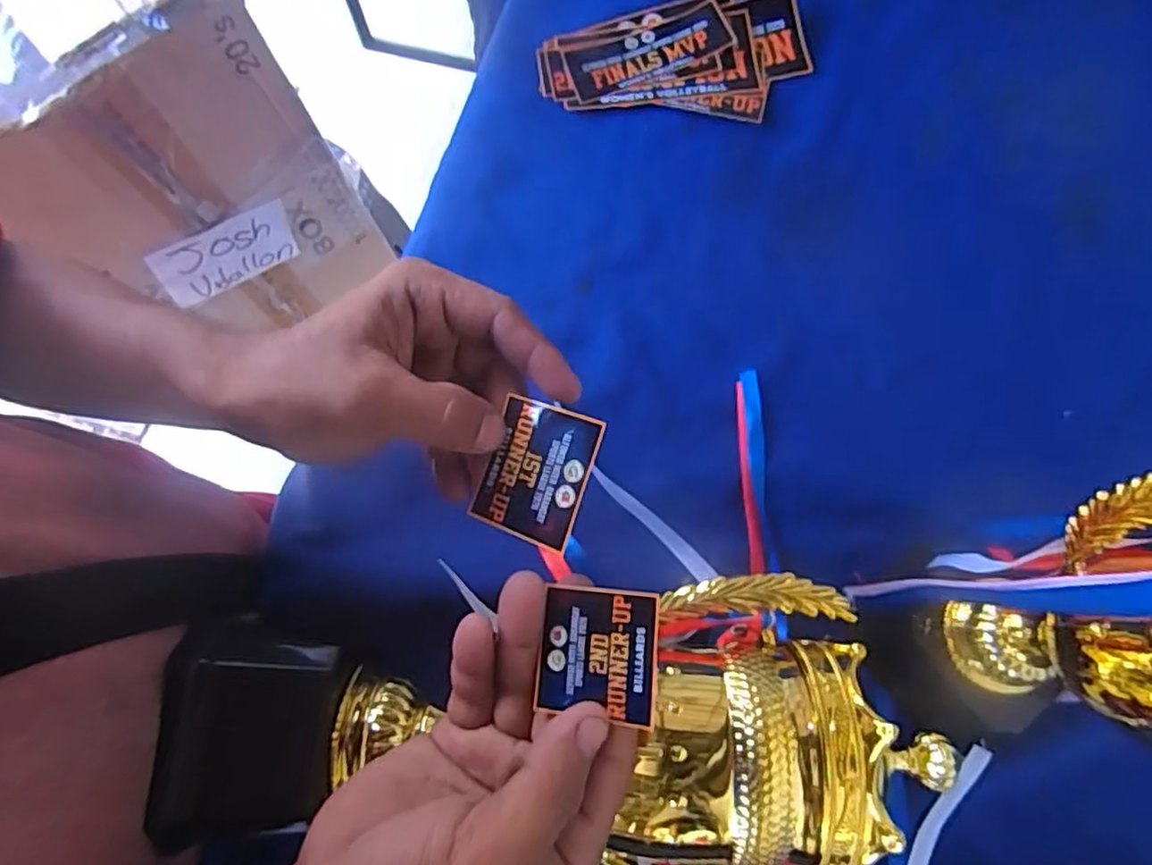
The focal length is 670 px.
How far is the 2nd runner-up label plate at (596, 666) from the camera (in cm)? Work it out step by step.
Edges: (615, 589), (615, 722)
Real span ~ 4.9 cm
Span in the image = 722 - 589 = 133 px
Depth = focal length * real span / span in the image = 670 * 4.9 / 133 = 24.7 cm
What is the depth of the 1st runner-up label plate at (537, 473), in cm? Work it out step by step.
Edges: (559, 407), (514, 536)
Real span ~ 5.2 cm
Span in the image = sqrt((559 - 514)**2 + (536 - 407)**2) = 137 px
Depth = focal length * real span / span in the image = 670 * 5.2 / 137 = 25.4 cm
